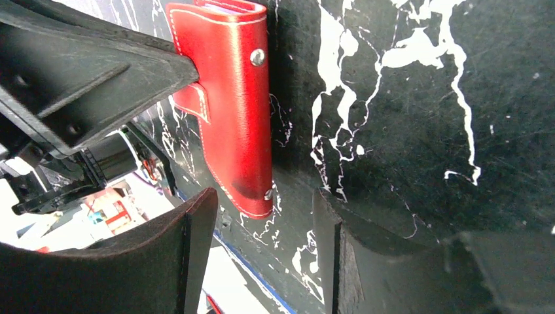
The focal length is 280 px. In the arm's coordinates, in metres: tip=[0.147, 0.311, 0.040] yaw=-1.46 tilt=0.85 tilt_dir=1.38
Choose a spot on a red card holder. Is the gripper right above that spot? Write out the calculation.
Red card holder: pixel (218, 26)
Spot straight below the gripper: (263, 193)
Offset right in the picture ≈ -0.015 m
Offset up in the picture ≈ 0.080 m
Picture right, in the arm's axes = (cos(yaw), sin(yaw)) = (cos(-1.46), sin(-1.46)) = (0.111, -0.994)
Picture up, in the arm's axes = (-sin(yaw), cos(yaw)) = (0.994, 0.111)
Move = offset right × picture right + offset up × picture up = -0.015 × (0.111, -0.994) + 0.080 × (0.994, 0.111) = (0.078, 0.024) m
New position = tip + move = (0.147, 0.311) + (0.078, 0.024) = (0.225, 0.335) m
Distance to move = √(0.078² + 0.024²) = 0.082 m
Lined up (within 0.02 m)? 0.082 ≥ 0.02, so no
